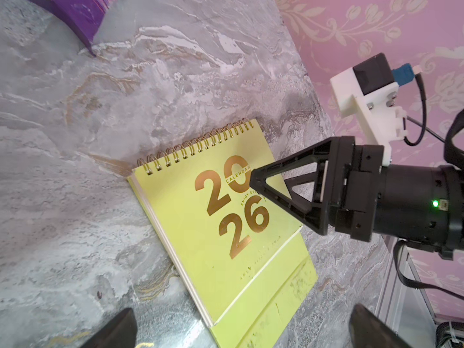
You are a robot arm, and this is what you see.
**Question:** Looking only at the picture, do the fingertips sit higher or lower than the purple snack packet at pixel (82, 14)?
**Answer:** Lower.

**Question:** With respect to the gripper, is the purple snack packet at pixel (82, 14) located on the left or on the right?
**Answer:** Left.

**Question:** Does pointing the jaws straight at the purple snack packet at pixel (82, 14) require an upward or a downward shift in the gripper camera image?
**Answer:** Up.

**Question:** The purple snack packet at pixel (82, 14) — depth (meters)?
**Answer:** Roughly 0.151 metres.

